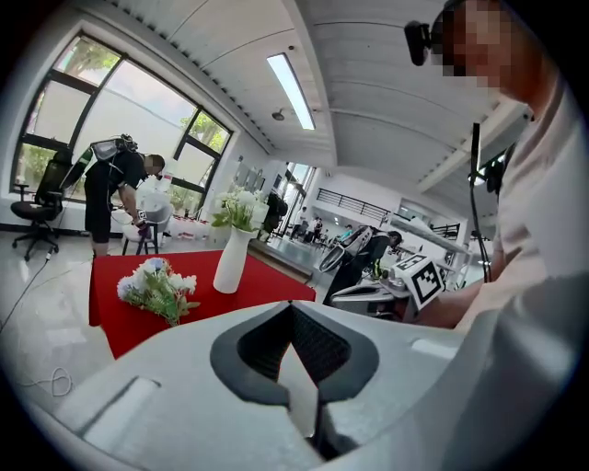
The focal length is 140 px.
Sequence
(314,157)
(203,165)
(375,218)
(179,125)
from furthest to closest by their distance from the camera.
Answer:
(375,218), (314,157), (203,165), (179,125)

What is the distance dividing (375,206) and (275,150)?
5.469 metres

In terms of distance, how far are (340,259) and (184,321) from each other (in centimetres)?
173.5

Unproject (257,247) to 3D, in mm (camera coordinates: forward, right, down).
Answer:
(3339, -828, 358)

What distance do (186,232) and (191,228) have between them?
12.6cm

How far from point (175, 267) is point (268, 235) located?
353.5cm

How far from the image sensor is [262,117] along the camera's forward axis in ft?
7.578

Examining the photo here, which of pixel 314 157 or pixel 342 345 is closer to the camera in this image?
pixel 342 345

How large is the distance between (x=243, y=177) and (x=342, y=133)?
6.833 feet

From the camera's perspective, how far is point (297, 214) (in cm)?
581.4

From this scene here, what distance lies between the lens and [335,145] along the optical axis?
7.458ft

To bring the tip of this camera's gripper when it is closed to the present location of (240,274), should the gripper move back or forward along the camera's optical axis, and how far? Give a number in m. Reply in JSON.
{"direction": "forward", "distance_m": 0.379}

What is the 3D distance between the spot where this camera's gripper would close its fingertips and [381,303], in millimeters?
175

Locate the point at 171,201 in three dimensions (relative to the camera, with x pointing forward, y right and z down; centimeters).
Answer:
(223.0, -237.1, -64.5)

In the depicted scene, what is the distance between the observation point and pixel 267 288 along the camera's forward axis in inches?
23.93

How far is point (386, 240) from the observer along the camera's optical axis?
164.4 cm

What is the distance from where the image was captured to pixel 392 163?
221.2 centimetres

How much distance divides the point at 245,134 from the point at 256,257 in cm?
282.0

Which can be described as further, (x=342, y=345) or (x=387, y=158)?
(x=387, y=158)

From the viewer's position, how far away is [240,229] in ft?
1.445

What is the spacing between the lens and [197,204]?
2.783m

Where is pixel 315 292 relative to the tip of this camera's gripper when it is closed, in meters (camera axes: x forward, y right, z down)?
(0.634, 0.129, 0.285)

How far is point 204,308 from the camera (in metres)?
0.341

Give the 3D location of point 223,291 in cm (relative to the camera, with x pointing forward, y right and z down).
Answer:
(44.7, -24.2, 20.7)

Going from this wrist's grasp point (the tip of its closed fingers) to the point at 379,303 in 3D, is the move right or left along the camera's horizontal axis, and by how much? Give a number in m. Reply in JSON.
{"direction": "right", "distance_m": 0.138}

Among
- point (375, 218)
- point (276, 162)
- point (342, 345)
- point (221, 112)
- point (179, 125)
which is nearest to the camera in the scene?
point (342, 345)

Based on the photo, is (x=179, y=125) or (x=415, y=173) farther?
(x=415, y=173)
